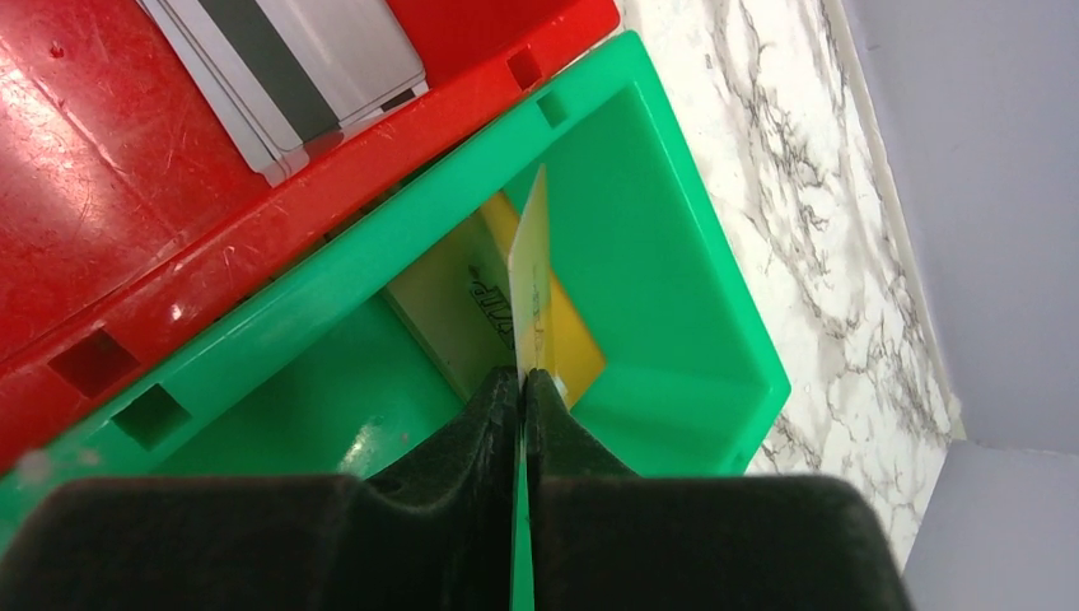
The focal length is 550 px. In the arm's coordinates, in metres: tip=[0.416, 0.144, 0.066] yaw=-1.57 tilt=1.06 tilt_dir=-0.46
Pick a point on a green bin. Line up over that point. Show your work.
Green bin: pixel (687, 255)
Going straight down, the gripper lands at: (460, 370)
Offset right in the picture ≈ 0.038 m
Offset up in the picture ≈ 0.034 m
Picture right, in the arm's axes = (cos(yaw), sin(yaw)) = (cos(-1.57), sin(-1.57)) = (0.001, -1.000)
Picture up, in the arm's axes = (-sin(yaw), cos(yaw)) = (1.000, 0.001)
Move = offset right × picture right + offset up × picture up = 0.038 × (0.001, -1.000) + 0.034 × (1.000, 0.001) = (0.034, -0.038) m
Goal = tip + move = (0.416, 0.144) + (0.034, -0.038) = (0.450, 0.106) m
Length of the move = √(0.034² + (-0.038)²) = 0.051 m
Lined up before moving (within 0.02 m)? 0.051 ≥ 0.02, so no
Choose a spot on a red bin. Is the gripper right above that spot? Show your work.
Red bin: pixel (116, 204)
Going straight down, the gripper lands at: (460, 370)
Offset right in the picture ≈ -0.089 m
Offset up in the picture ≈ 0.044 m
Picture right, in the arm's axes = (cos(yaw), sin(yaw)) = (cos(-1.57), sin(-1.57)) = (0.001, -1.000)
Picture up, in the arm's axes = (-sin(yaw), cos(yaw)) = (1.000, 0.001)
Move = offset right × picture right + offset up × picture up = -0.089 × (0.001, -1.000) + 0.044 × (1.000, 0.001) = (0.044, 0.089) m
Goal = tip + move = (0.416, 0.144) + (0.044, 0.089) = (0.460, 0.233) m
Length of the move = √(0.044² + 0.089²) = 0.099 m
Lined up (within 0.02 m)? 0.099 ≥ 0.02, so no
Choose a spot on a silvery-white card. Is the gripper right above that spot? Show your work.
Silvery-white card: pixel (307, 57)
Going straight down, the gripper lands at: (460, 370)
Offset right in the picture ≈ -0.048 m
Offset up in the picture ≈ 0.088 m
Picture right, in the arm's axes = (cos(yaw), sin(yaw)) = (cos(-1.57), sin(-1.57)) = (0.001, -1.000)
Picture up, in the arm's axes = (-sin(yaw), cos(yaw)) = (1.000, 0.001)
Move = offset right × picture right + offset up × picture up = -0.048 × (0.001, -1.000) + 0.088 × (1.000, 0.001) = (0.088, 0.048) m
Goal = tip + move = (0.416, 0.144) + (0.088, 0.048) = (0.504, 0.192) m
Length of the move = √(0.088² + 0.048²) = 0.100 m
Lined up (within 0.02 m)? 0.100 ≥ 0.02, so no
